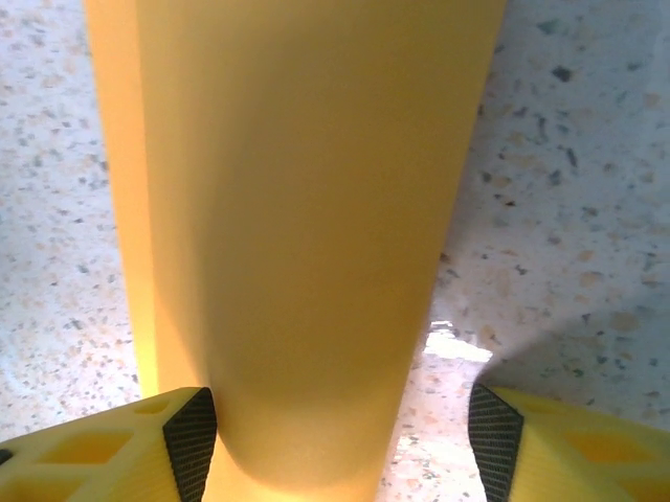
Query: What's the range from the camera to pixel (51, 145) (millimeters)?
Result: 118 mm
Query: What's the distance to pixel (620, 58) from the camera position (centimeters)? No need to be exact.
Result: 6 cm
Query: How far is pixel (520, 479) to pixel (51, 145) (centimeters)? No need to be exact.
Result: 14 cm
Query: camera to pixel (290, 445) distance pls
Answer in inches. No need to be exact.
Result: 4 in
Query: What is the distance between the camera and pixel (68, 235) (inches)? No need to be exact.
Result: 5 in
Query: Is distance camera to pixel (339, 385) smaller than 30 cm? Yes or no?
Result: yes
